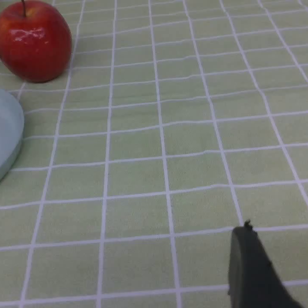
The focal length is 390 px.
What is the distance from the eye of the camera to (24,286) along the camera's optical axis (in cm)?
24.3

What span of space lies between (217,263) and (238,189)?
0.209 feet

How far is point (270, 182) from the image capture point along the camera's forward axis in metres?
0.287

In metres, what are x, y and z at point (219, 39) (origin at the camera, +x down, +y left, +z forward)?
(-0.132, -0.075, 0.454)

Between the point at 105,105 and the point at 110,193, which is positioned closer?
the point at 110,193

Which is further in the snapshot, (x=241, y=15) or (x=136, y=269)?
(x=241, y=15)

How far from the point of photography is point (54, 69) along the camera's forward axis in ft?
1.324

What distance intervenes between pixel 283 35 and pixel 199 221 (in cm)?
27.5

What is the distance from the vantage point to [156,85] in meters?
0.397

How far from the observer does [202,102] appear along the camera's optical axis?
1.204 ft

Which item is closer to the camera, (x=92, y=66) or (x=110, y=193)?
(x=110, y=193)

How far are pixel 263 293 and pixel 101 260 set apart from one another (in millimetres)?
182

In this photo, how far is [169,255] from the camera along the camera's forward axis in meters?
0.250

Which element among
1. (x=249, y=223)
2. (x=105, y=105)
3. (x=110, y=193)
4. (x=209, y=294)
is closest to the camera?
(x=209, y=294)

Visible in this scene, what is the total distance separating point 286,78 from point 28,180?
0.258m

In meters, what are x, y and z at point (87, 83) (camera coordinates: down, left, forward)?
(-0.075, 0.071, 0.413)

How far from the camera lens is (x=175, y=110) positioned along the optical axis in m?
0.362

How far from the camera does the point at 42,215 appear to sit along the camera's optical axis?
284 mm

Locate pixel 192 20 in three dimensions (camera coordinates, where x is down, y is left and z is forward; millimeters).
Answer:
(-167, -48, 495)

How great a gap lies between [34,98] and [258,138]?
0.228m

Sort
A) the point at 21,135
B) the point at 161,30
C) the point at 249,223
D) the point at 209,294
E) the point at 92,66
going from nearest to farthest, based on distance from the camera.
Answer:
the point at 209,294
the point at 249,223
the point at 21,135
the point at 92,66
the point at 161,30

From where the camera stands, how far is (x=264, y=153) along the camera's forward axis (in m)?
0.310

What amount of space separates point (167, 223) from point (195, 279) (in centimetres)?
4.5
